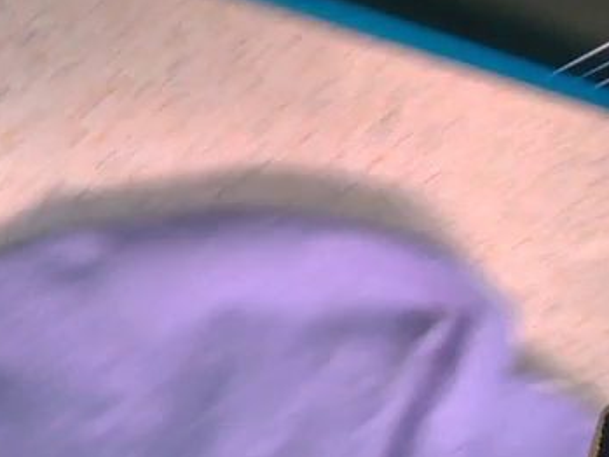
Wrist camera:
I want to know how far point (x=321, y=156) is from the camera. [inches] Tell me briefly.
Answer:
11.1 inches from the camera.
How far does point (x=316, y=136) lie from the point of view of this shot, in inches? Tell me briefly.
Answer:
Around 11.1 inches.
Give me the depth of point (x=42, y=436). [inches] Tell me briefly.
Answer:
Point (x=42, y=436) sits about 7.8 inches away.
What's the 3D distance point (x=42, y=436) to point (x=316, y=136), in inches? Tell me briefly.
Answer:
The distance is about 6.1 inches.
Camera distance of point (x=383, y=211), in inches? Tell me briefly.
Answer:
The camera is 11.5 inches from point (x=383, y=211).
Estimate the distance from the camera to point (x=168, y=363). [inches] Tell me briefly.
Answer:
Roughly 8.9 inches.
